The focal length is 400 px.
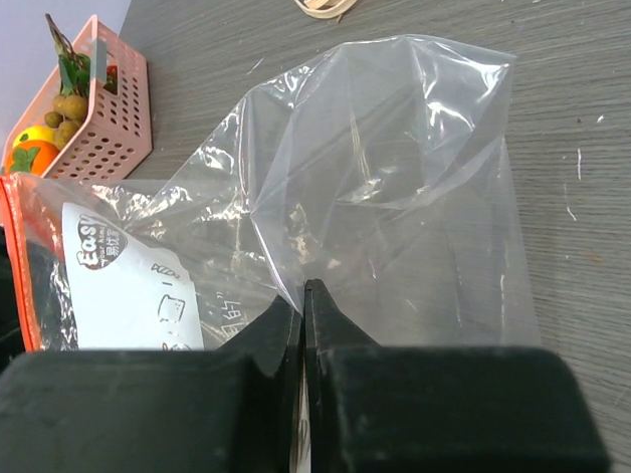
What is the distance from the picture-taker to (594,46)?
21.2 cm

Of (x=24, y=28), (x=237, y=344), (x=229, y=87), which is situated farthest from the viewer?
(x=24, y=28)

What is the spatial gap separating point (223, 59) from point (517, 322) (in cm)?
40.2

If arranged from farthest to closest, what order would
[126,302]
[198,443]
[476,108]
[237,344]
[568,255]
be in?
[476,108] > [568,255] > [126,302] > [237,344] > [198,443]

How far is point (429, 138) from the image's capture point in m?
0.234

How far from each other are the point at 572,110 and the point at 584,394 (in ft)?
0.738

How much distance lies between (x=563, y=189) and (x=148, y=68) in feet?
1.861

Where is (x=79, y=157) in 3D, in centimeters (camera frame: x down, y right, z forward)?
(-9.3, -27.7, 45.8)

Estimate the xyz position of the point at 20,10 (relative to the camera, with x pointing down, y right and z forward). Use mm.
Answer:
(-363, -473, 624)

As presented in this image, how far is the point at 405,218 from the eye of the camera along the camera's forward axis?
0.232m

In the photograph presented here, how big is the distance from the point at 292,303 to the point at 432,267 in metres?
0.133

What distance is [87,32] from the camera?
1.738 feet

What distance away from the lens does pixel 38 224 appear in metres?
0.171

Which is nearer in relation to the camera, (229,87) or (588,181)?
(588,181)

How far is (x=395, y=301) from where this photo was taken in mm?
233

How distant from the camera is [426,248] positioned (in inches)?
9.06

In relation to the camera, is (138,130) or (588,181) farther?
(138,130)

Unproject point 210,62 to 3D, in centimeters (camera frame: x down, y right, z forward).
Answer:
(-20.3, -12.3, 45.9)

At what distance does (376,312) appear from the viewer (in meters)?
0.237

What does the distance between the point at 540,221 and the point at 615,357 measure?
70mm

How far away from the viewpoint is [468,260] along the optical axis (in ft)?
0.718

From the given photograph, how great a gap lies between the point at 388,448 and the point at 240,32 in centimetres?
48.3

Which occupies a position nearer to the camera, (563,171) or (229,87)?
(563,171)
